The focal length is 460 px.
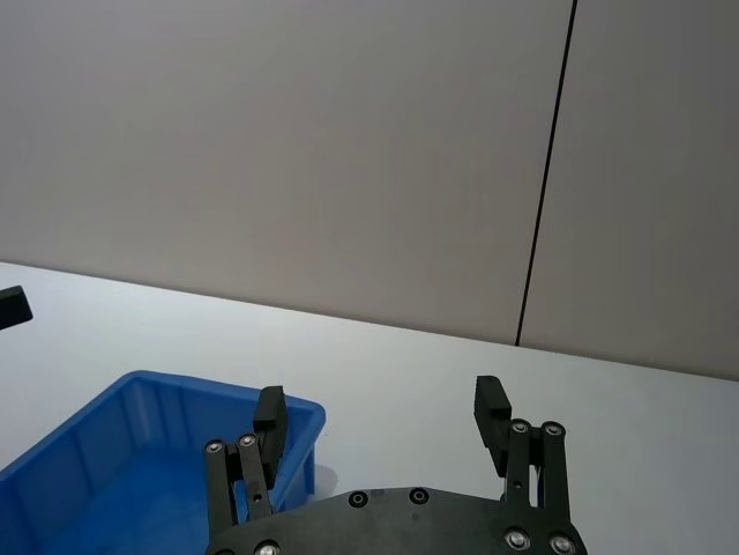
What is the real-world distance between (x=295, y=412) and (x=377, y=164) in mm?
311

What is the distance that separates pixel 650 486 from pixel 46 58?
82.7cm

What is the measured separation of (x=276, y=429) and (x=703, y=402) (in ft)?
1.605

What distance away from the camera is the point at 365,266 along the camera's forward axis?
591 millimetres

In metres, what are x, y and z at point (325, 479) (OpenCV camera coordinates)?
(-0.035, 0.165, 0.373)

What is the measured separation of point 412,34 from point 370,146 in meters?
0.126

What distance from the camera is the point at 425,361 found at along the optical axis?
52.5 centimetres

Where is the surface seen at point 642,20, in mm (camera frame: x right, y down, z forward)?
(251, -236, 412)

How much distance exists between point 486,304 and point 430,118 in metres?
0.231

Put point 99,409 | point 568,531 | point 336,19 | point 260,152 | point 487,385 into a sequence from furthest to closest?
1. point 260,152
2. point 336,19
3. point 99,409
4. point 487,385
5. point 568,531

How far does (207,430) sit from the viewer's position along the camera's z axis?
37.7 cm

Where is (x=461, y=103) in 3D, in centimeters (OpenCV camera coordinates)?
(10.0, -18.7, 48.7)

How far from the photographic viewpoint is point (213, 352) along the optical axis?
1.759ft

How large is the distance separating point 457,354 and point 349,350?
0.422ft

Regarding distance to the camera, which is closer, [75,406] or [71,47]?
[75,406]

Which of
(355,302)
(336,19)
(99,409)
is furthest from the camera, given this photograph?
(355,302)

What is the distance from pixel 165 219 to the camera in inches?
25.26

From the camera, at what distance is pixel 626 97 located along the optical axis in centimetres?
43.7

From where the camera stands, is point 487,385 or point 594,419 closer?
point 487,385

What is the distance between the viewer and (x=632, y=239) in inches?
18.97

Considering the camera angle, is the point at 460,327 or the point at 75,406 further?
the point at 460,327

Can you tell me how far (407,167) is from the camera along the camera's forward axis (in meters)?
0.529

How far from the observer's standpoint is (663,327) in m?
0.506
